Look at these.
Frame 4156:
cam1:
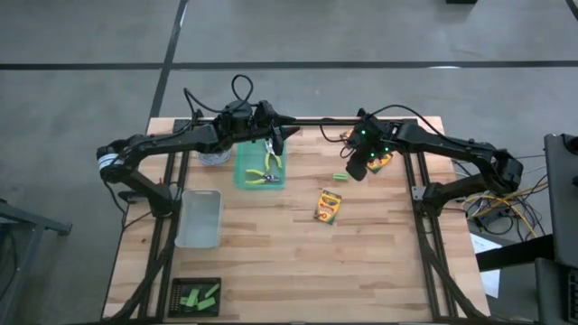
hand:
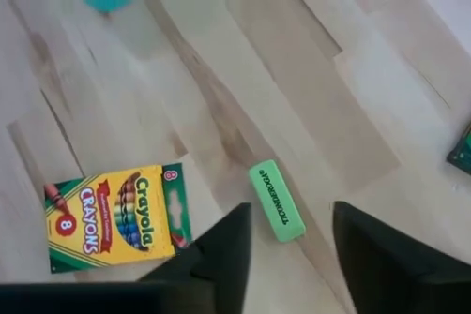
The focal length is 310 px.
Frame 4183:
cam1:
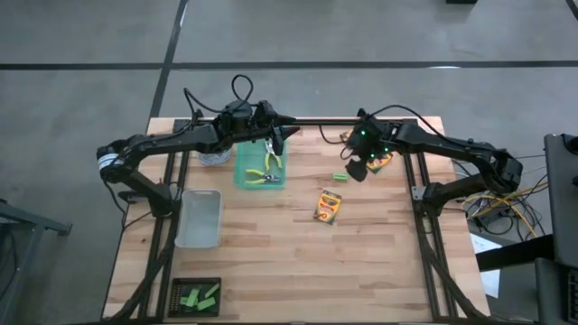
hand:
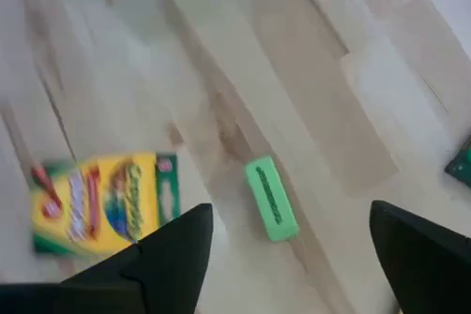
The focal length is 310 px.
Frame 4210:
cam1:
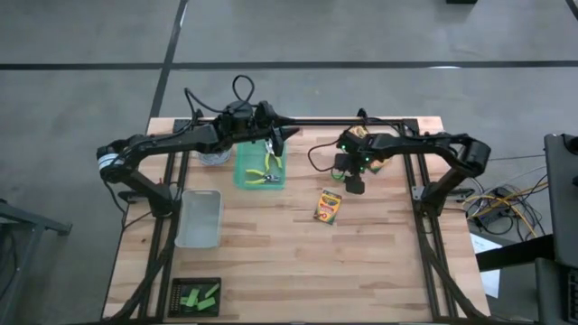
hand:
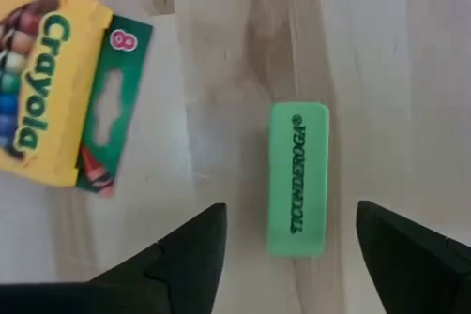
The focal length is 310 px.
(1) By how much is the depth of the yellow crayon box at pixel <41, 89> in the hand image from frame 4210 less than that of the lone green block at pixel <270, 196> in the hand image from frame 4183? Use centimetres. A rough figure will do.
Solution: 11 centimeters
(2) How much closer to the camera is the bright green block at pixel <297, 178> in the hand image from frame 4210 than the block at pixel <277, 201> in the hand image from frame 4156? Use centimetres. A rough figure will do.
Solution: 11 centimeters
